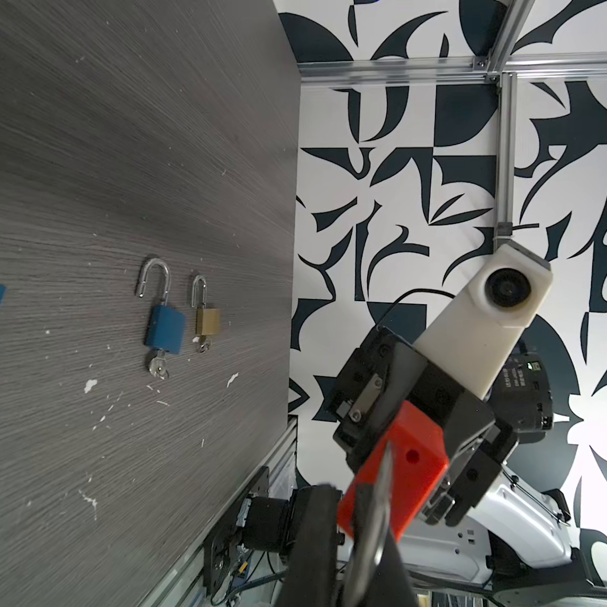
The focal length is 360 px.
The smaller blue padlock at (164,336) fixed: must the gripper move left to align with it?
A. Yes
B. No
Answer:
A
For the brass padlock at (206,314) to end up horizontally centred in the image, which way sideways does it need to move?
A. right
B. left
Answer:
A
